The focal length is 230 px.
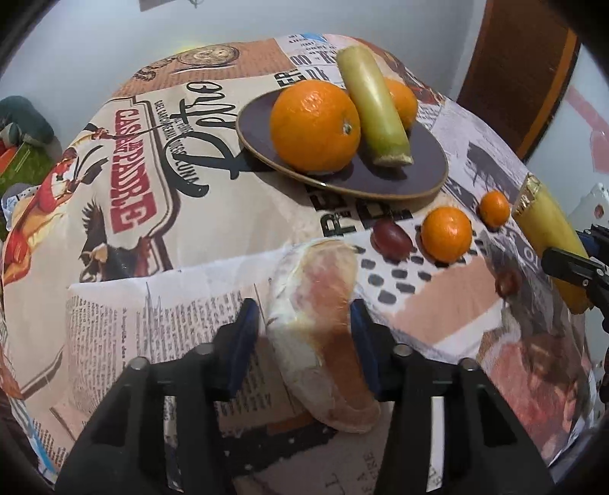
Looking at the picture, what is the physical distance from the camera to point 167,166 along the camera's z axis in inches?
6.44

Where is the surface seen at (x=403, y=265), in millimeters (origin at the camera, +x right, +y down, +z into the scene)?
(62, 12, 139)

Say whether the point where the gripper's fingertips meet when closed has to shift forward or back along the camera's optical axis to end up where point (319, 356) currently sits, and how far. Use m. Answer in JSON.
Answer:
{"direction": "back", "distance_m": 0.041}

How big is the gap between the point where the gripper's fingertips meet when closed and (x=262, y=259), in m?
0.037

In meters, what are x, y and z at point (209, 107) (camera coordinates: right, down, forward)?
(-0.122, -0.176, 0.244)

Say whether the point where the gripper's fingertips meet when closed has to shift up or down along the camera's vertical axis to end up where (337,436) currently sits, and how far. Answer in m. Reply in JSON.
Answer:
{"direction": "down", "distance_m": 0.057}

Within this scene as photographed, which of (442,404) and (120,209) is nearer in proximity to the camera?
(442,404)

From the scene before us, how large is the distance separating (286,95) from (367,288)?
0.403 ft

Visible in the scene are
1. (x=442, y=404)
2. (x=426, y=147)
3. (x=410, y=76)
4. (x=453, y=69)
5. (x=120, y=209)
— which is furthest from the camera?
(x=453, y=69)

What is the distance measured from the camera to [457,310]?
0.122m

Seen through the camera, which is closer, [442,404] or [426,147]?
[442,404]

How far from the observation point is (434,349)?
0.109 metres

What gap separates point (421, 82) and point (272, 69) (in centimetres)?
29.8

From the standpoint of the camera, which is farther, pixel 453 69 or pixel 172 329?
pixel 453 69

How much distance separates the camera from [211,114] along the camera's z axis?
0.755 ft

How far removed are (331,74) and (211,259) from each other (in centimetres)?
35.1

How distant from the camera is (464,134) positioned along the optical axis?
240 millimetres

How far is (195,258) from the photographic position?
0.131 meters

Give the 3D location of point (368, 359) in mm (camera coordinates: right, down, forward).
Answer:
(24, 44, 80)

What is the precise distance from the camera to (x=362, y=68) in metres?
0.145

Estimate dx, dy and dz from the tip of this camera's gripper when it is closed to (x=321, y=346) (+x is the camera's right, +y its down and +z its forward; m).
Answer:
(0.007, 0.009, -0.036)

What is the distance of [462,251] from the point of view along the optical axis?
127 mm

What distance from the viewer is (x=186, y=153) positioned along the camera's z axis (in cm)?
17.3

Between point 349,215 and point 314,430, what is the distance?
132 mm

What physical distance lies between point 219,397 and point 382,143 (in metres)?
0.174

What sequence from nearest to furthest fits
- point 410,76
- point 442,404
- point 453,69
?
point 442,404 → point 410,76 → point 453,69

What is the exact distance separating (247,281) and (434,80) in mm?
2199
